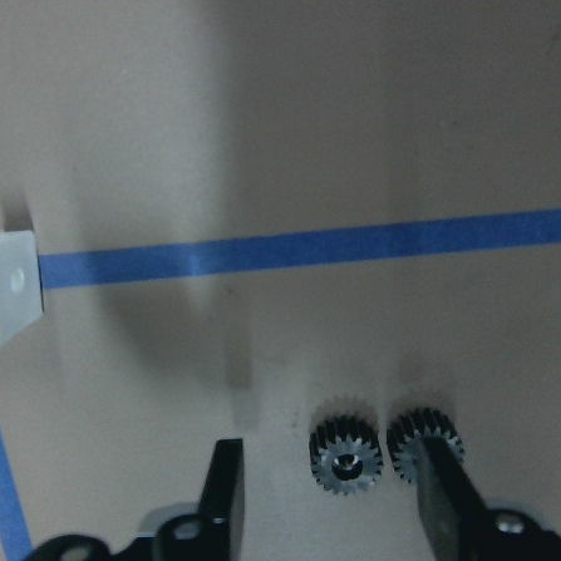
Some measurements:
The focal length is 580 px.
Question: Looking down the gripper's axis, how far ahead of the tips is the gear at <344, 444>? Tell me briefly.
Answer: Something like 1.5 centimeters.

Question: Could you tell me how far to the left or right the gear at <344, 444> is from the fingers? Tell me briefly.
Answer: 0.5 centimeters to the right, more or less.

